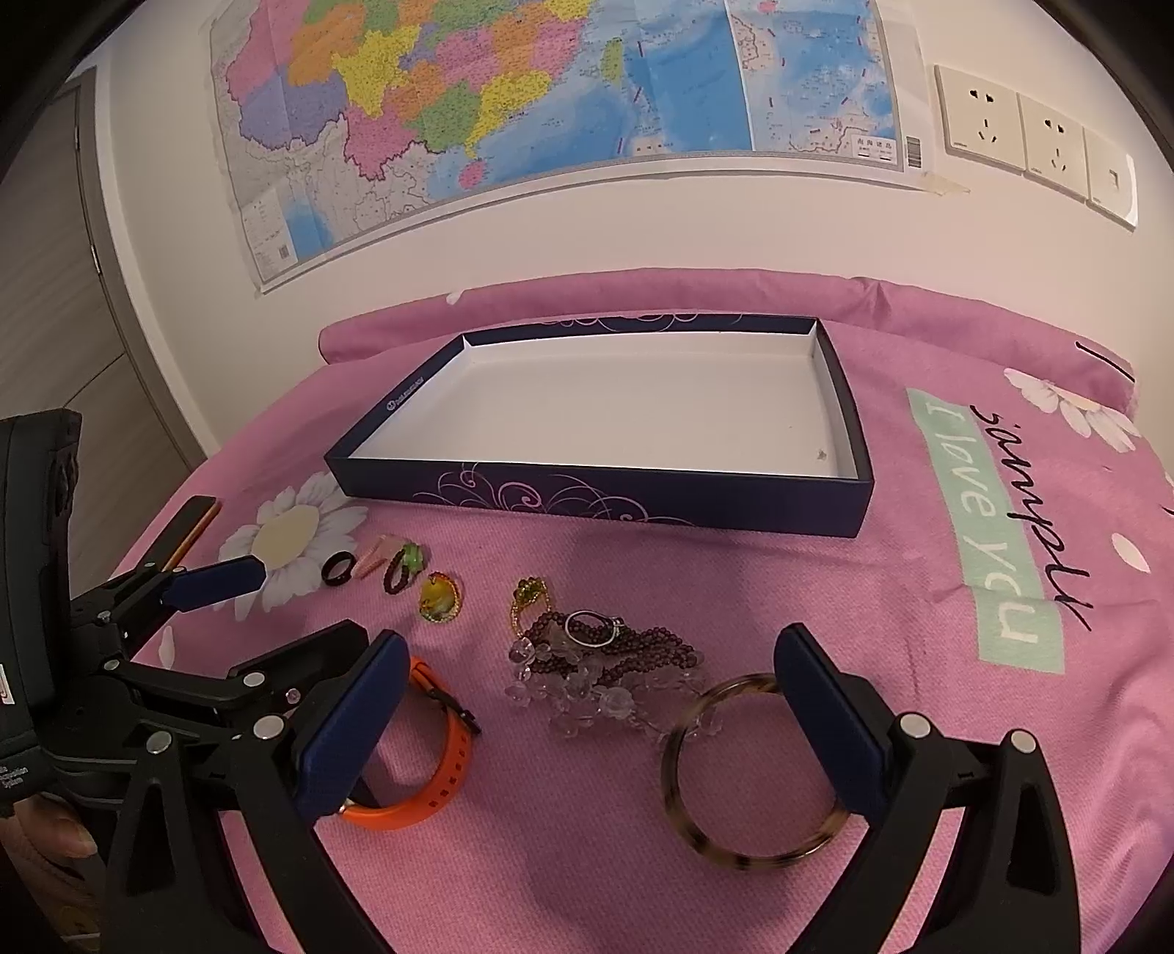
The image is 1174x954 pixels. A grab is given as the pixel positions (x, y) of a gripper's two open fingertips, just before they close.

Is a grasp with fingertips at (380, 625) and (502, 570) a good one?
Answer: Yes

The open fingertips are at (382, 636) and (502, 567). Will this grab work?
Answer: Yes

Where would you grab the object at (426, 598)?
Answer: [[402, 626], [477, 574]]

